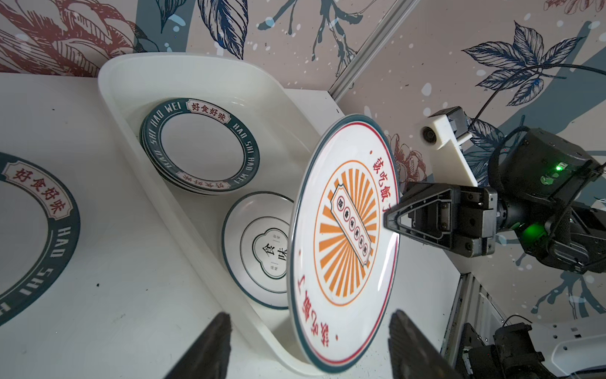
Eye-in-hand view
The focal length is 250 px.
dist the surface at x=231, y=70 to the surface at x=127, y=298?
38.3 cm
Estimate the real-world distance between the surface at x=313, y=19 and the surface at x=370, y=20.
22.8 cm
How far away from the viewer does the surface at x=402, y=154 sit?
82.6 cm
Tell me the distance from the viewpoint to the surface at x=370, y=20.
71.7 cm
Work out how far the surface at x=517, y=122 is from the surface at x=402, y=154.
30.3 cm
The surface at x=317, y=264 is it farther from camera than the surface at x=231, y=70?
no
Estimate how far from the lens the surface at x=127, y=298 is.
28.2 cm
